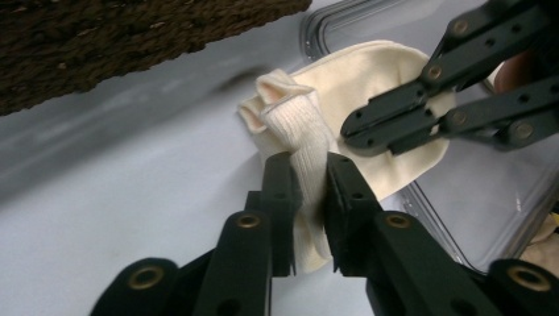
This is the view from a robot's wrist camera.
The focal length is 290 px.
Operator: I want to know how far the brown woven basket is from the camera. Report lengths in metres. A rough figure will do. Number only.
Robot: 0.10
